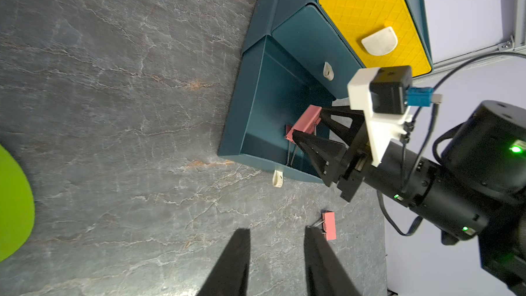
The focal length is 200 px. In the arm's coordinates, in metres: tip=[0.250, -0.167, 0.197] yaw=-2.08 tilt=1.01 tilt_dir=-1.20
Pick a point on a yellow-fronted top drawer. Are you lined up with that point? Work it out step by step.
Yellow-fronted top drawer: pixel (372, 11)
Where the gripper would land if it went straight down: (159, 204)
Offset right in the image ≈ 0.133 m
Offset up in the image ≈ 0.192 m
Image right, in the arm's axes = (cos(yaw), sin(yaw)) = (cos(-2.08), sin(-2.08)) = (-0.487, -0.873)
Image up, in the arm's axes = (-sin(yaw), cos(yaw)) = (0.873, -0.487)
Move = offset right × image right + offset up × image up = 0.133 × (-0.487, -0.873) + 0.192 × (0.873, -0.487) = (0.103, -0.210) m
New position = tip + move = (0.250, -0.167) + (0.103, -0.210) = (0.353, -0.377) m
Distance to move = √(0.103² + (-0.210)²) = 0.234 m
Lined up (within 0.02 m)? 0.234 ≥ 0.02, so no
